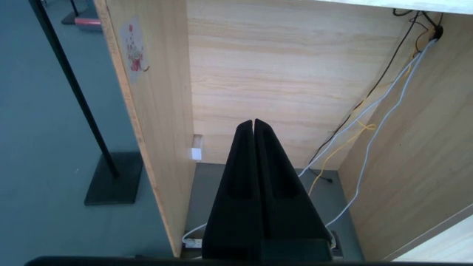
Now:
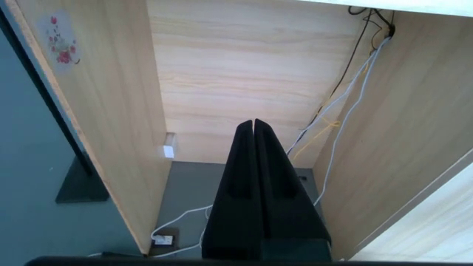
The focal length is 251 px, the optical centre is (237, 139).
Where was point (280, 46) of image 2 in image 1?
[318, 48]
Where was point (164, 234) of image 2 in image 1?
[194, 237]
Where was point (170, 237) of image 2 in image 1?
[200, 240]
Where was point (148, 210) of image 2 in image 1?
[180, 213]
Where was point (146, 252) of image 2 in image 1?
[178, 255]
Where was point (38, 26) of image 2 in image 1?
[120, 35]
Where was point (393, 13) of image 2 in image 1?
[442, 15]
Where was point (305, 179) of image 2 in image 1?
[331, 181]
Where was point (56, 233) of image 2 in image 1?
[86, 235]
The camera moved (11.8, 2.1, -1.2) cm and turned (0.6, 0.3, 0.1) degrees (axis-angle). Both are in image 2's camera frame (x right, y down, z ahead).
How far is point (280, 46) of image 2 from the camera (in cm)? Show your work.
In image 1: (318, 48)
Lens distortion: small
Without the rotation = (318, 48) rotated by (-0.6, -0.3, -0.1) degrees = (316, 51)
Parallax in x = 316 − 280 = 36 px
Pixels from centre = 316 − 237 = 79 px
Depth = (focal length × move right − pixels from centre × move ahead) ÷ parallax = (251 × 11.8 − 79 × (-1.2)) ÷ 36 = (2961.8 − (-94.8)) ÷ 36 = 3056.6 ÷ 36 = 84.9 cm
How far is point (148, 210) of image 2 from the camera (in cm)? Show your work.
In image 1: (180, 213)
Lens distortion: small
Without the rotation = (180, 213) rotated by (-0.6, -0.3, -0.1) degrees = (179, 216)
Parallax in x = 179 − 148 = 31 px
Pixels from centre = 179 − 237 = -58 px
Depth = (focal length × move right − pixels from centre × move ahead) ÷ parallax = (251 × 11.8 − (-58) × (-1.2)) ÷ 31 = (2961.8 − 69.6) ÷ 31 = 2892.2 ÷ 31 = 93.3 cm
